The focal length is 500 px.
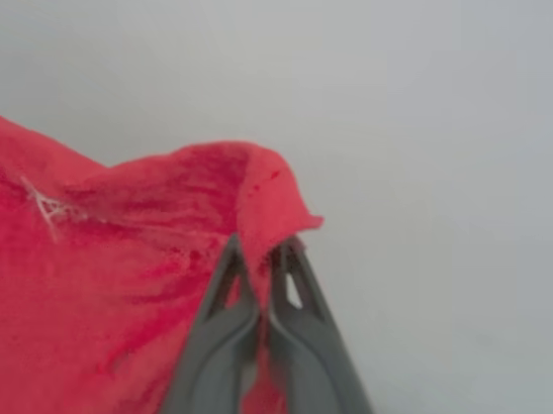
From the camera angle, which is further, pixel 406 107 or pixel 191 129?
pixel 191 129

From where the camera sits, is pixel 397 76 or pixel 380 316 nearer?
pixel 397 76

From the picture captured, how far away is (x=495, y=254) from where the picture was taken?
404 mm

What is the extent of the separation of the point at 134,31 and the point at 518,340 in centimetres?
42.4

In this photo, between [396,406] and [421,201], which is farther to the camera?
[396,406]

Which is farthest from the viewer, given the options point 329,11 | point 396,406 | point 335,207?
point 396,406

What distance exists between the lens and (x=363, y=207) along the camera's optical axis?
0.423 metres

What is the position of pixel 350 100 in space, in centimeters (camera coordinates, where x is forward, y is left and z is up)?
(37.9, -5.5, 8.2)

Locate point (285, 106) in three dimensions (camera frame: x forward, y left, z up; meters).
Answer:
(0.400, -0.007, 0.082)

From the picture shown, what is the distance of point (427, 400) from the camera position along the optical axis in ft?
1.696

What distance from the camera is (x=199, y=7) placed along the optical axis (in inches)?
15.03

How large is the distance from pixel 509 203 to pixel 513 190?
0.011 meters

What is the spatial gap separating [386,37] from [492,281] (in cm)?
21.8

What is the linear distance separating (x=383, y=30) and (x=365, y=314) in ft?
0.872

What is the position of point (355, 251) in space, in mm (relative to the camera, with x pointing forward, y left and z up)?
(450, -70, -40)

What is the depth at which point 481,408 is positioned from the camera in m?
0.496

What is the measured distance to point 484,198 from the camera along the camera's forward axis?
382 millimetres

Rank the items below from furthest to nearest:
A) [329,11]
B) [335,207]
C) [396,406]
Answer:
[396,406], [335,207], [329,11]

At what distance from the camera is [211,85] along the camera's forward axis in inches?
16.27

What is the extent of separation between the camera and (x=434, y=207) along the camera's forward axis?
0.401 metres

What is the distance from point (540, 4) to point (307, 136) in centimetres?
18.0

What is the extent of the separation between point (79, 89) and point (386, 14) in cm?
29.0

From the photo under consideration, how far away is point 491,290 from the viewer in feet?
1.381
